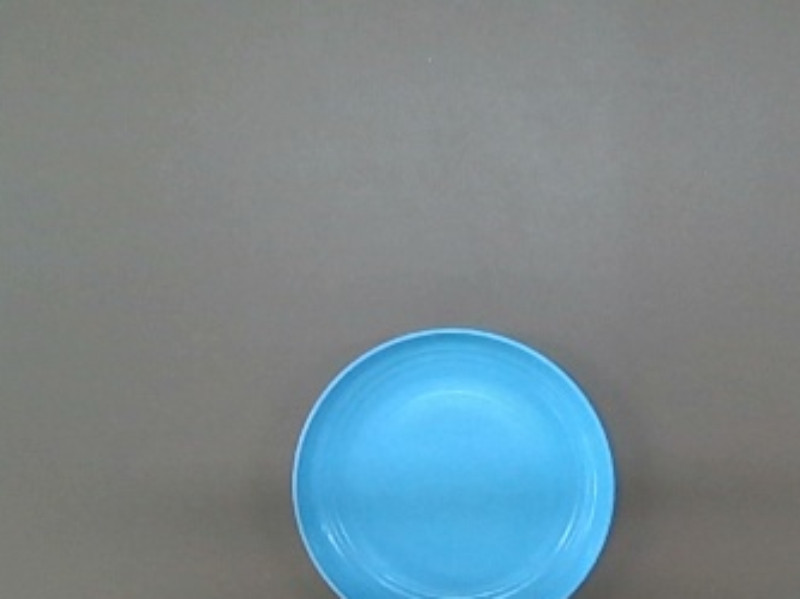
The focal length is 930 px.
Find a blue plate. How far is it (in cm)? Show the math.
Location: (453, 487)
Edges: (340, 373), (565, 598)
Apparent span = sqrt((565 - 340)^2 + (598 - 373)^2) = 318 px
Physical span: about 19.7 cm
Distance = focal length * physical span / apparent span = 930 * 19.7 / 318 = 57.6 cm
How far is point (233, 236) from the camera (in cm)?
57.2
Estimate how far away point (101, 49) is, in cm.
55.6
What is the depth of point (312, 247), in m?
0.57
